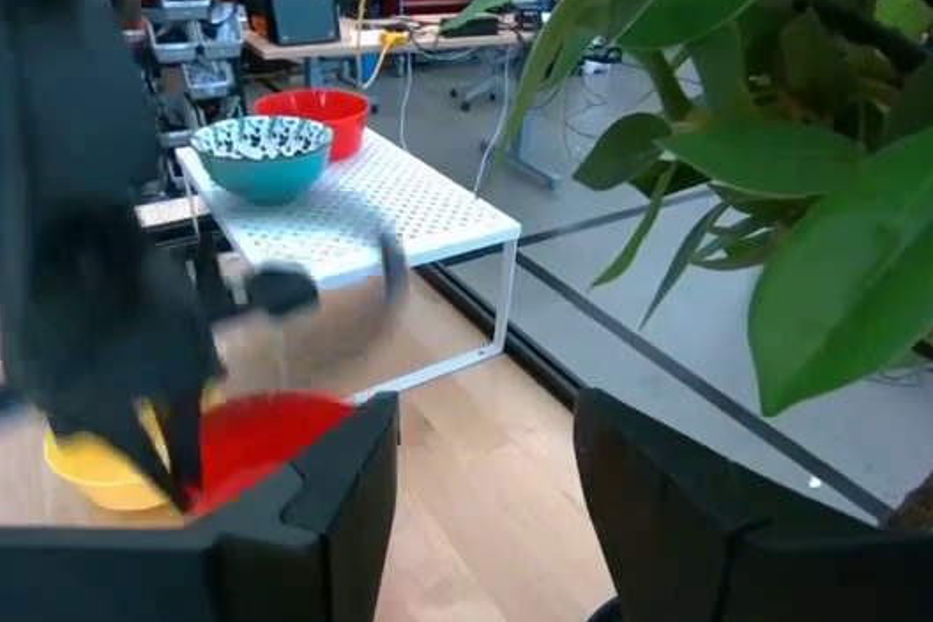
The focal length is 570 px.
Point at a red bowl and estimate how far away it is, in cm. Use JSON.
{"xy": [331, 106], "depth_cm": 63.6}
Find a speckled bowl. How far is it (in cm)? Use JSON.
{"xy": [269, 163], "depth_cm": 45.2}
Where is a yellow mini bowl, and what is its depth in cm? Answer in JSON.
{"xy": [83, 460], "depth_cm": 40.6}
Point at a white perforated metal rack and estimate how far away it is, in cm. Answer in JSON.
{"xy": [379, 189], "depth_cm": 53.8}
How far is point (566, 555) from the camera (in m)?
0.383
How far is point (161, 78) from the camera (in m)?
2.081
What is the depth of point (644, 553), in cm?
7.7
